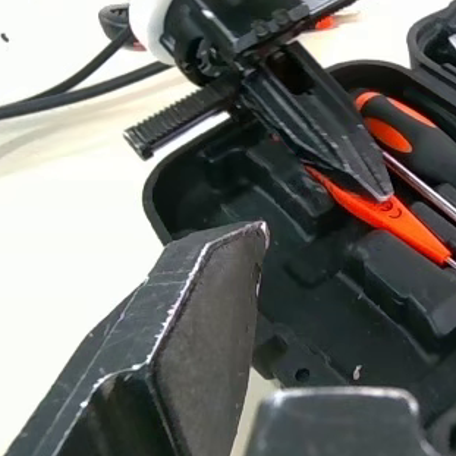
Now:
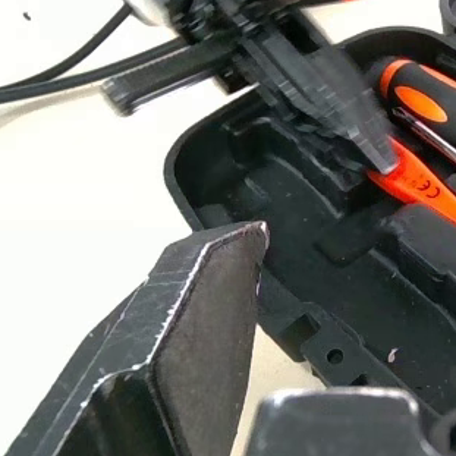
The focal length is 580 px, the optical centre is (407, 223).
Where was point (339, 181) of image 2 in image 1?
[308, 206]
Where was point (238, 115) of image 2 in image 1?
[214, 143]
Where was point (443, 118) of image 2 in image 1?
[408, 148]
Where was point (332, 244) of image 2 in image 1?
[301, 267]
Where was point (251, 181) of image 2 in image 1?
[226, 206]
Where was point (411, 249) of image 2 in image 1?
[375, 274]
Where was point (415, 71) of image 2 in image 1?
[383, 103]
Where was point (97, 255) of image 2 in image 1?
[75, 275]
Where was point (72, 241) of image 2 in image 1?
[50, 261]
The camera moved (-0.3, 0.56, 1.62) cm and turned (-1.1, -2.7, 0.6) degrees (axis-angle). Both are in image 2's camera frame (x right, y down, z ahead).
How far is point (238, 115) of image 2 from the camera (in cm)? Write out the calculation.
In image 1: (214, 143)
Lens distortion: small
Corrected for the turn = (214, 143) rotated by (1.1, 2.7, -0.6) degrees = (243, 135)
Disparity in y = 135 − 115 = 20 px
Pixels from centre = 135 − 223 = -88 px
Depth = (focal length × move down − pixels from centre × move ahead) ÷ disparity = (580 × 0.56 − (-88) × 1.62) ÷ 20 = (324.8 − (-142.56)) ÷ 20 = 467.36 ÷ 20 = 23.4 cm
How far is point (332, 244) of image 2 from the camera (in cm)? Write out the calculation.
In image 1: (301, 267)
Lens distortion: small
Corrected for the turn = (301, 267) rotated by (1.1, 2.7, -0.6) degrees = (330, 256)
Disparity in y = 256 − 244 = 12 px
Pixels from centre = 256 − 223 = 33 px
Depth = (focal length × move down − pixels from centre × move ahead) ÷ disparity = (580 × 0.56 − 33 × 1.62) ÷ 12 = (324.8 − 53.46) ÷ 12 = 271.34 ÷ 12 = 22.6 cm
